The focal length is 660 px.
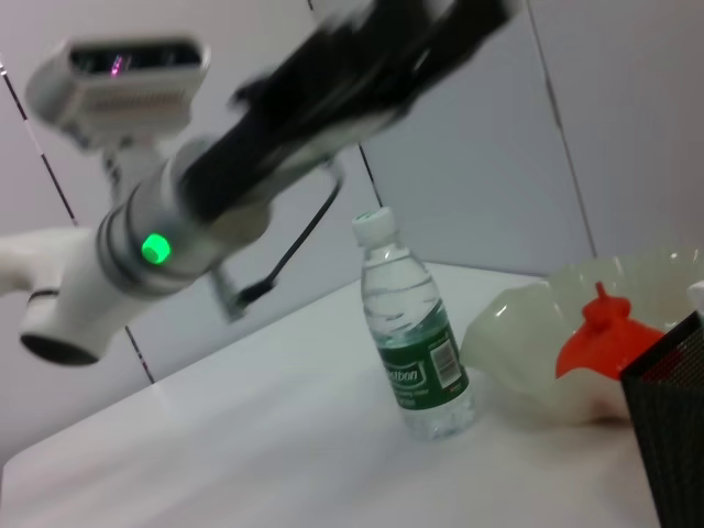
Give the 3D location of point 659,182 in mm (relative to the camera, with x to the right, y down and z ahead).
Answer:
(250, -70, 562)

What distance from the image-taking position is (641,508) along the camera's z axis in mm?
370

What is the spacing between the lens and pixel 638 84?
1.771ft

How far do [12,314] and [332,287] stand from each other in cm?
41.9

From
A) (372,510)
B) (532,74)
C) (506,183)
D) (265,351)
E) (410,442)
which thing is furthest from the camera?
(265,351)

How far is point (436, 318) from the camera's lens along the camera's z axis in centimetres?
48.7

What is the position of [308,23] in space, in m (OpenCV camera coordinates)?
(-0.070, -0.333, 0.923)

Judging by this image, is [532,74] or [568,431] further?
[532,74]

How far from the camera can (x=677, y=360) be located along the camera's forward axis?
317mm

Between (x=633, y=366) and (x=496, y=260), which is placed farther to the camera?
(x=496, y=260)

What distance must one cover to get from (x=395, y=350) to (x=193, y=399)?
0.371m

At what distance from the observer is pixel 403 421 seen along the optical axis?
1.806 feet

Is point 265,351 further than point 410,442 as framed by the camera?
Yes

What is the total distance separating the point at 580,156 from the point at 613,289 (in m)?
0.134

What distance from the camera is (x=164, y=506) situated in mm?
561

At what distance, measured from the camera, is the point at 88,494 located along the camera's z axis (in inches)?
25.03

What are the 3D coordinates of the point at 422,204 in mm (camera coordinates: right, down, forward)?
(85, -83, 896)

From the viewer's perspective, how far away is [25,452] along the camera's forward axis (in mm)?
802

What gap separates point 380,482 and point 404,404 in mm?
59

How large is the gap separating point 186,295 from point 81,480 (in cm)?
29.3

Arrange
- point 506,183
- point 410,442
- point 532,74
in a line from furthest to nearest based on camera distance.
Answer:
point 506,183 > point 532,74 > point 410,442

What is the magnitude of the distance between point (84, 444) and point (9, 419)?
0.143 m

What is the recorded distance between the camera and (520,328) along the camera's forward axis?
0.565 meters
